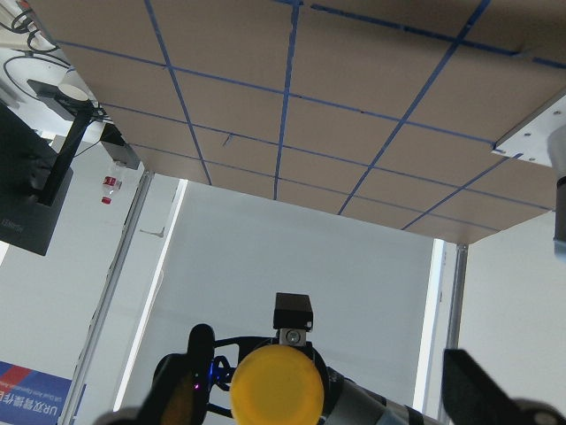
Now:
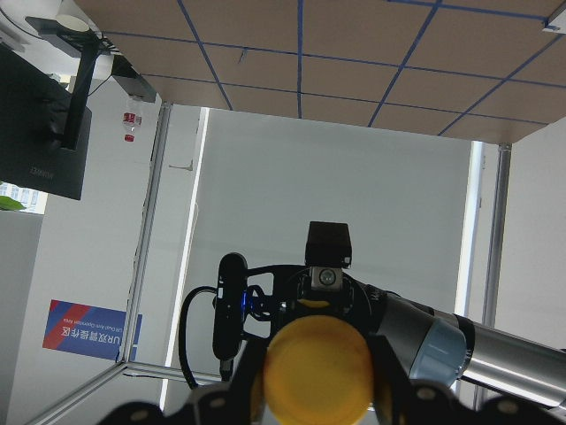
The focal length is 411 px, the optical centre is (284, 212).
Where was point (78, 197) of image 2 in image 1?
[43, 253]
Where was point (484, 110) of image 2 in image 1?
[443, 212]
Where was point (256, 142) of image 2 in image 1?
[231, 216]
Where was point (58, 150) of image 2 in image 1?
[33, 205]
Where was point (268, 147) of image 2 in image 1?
[241, 222]
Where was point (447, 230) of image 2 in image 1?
[408, 321]
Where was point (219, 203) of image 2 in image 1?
[186, 272]
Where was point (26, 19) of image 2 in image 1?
[28, 81]
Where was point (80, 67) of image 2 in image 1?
[71, 130]
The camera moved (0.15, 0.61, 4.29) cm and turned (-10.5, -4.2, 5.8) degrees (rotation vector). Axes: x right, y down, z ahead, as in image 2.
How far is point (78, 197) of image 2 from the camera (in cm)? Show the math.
Match in image 1: (43, 253)
Lens distortion: small
Corrected for the turn = (43, 253) rotated by (10.5, 4.2, -5.8) degrees = (85, 199)
Disparity in x = 85 − 78 = 7 px, too small to triangulate
Depth ≈ 138.7 cm
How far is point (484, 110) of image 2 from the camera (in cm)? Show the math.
Match in image 1: (443, 212)
Lens distortion: small
Corrected for the turn = (443, 212) rotated by (10.5, 4.2, -5.8) degrees = (478, 116)
Disparity in x = 478 − 484 = -6 px, too small to triangulate
Depth ≈ 114.1 cm
